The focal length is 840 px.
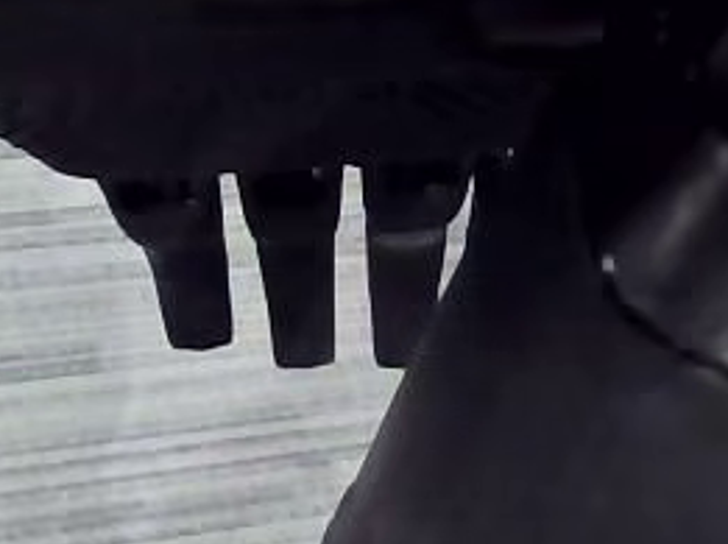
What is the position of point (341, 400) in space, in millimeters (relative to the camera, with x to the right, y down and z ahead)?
(-16, 97, 621)

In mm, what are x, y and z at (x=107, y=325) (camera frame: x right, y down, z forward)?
(-188, 41, 617)

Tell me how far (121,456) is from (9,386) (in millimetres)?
93

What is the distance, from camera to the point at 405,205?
13.6cm

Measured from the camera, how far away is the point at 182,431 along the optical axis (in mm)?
595

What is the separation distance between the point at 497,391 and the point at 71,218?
2.074 ft

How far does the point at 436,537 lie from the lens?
0.064m

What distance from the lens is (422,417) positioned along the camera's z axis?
65mm

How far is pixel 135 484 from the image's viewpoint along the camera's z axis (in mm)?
577

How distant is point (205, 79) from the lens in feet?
0.221

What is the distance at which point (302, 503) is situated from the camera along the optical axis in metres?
0.587

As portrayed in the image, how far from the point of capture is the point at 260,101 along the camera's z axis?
71 millimetres

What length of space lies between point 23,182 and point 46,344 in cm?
13.0

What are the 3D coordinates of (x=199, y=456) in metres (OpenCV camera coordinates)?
(-0.118, 0.133, 0.590)

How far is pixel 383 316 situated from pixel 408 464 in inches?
3.86

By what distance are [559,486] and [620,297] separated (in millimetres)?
15

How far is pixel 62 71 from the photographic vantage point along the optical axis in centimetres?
6.6
